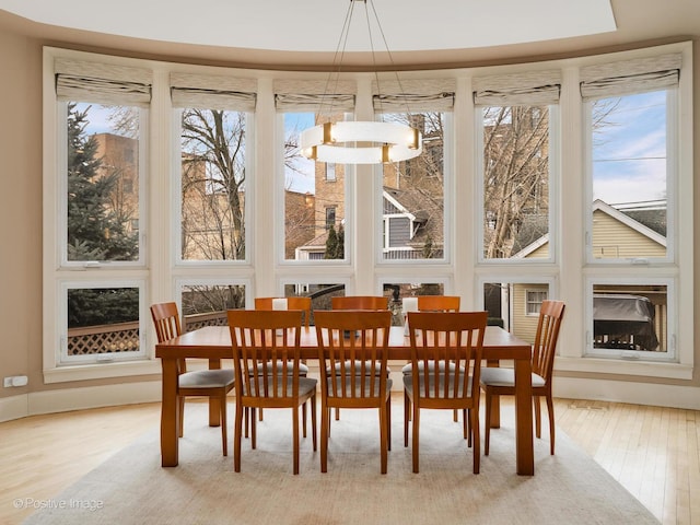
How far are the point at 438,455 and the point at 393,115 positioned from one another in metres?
3.08

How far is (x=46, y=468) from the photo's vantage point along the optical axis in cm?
313

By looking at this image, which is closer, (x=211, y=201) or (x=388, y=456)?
(x=388, y=456)

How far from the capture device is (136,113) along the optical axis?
476 centimetres

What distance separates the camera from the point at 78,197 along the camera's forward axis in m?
4.55

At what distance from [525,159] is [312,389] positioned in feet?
9.67

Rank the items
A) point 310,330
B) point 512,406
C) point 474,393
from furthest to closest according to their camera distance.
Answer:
1. point 512,406
2. point 310,330
3. point 474,393

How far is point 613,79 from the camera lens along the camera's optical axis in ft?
15.2

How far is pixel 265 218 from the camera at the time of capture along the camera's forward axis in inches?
196

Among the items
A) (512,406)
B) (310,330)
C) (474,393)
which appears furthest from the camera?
(512,406)

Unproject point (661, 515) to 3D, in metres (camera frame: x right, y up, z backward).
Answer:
(1.40, -1.14, -2.52)

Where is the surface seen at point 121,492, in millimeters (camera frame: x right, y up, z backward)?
(-1131, -1141, -2783)

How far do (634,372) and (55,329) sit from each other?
4.64 meters

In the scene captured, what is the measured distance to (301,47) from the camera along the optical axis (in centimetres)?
462

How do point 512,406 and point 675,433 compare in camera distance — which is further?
point 512,406

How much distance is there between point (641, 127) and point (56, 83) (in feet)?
15.5

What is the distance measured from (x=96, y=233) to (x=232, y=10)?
81.9 inches

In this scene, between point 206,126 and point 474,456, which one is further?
point 206,126

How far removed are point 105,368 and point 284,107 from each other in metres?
2.68

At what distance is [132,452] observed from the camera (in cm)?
336

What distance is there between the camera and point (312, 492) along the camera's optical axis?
2.79m

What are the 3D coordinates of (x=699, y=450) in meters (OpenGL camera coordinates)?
(2.13, -1.14, -3.42)

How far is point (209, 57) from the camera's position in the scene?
484cm
